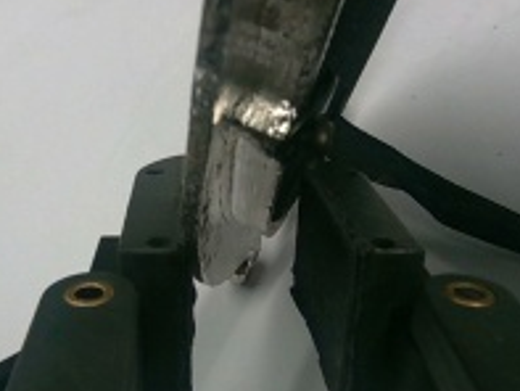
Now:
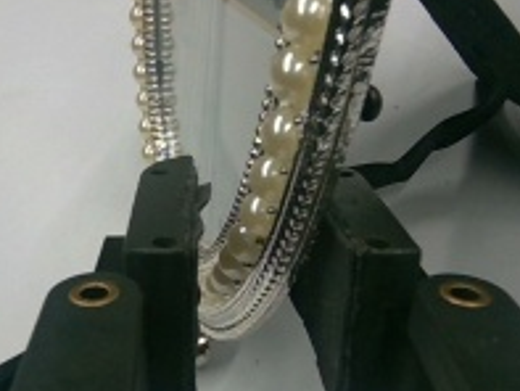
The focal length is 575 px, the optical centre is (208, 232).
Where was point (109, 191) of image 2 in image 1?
[185, 106]
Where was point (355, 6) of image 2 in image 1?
moved
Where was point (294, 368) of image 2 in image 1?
hidden
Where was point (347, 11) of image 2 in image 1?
moved
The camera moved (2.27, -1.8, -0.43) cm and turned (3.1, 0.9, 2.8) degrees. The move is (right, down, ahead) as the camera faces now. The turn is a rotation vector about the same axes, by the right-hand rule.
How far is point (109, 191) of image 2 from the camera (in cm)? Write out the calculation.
In image 1: (185, 106)
Lens distortion: small
Without the rotation = (185, 106) rotated by (-3.1, -0.9, -2.8) degrees = (171, 140)
Disparity in x = 171 − 109 = 62 px
Pixels from centre = 171 − 208 = -37 px
Depth = (focal length × move right − pixels from centre × move ahead) / disparity = (575 × 2.27 − (-37) × (-0.43)) / 62 = (1305.25 − 15.91) / 62 = 1289.34 / 62 = 20.8 cm
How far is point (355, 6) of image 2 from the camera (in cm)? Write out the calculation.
In image 1: it moved, so can't triangulate
Estimated depth ≈ 7.2 cm
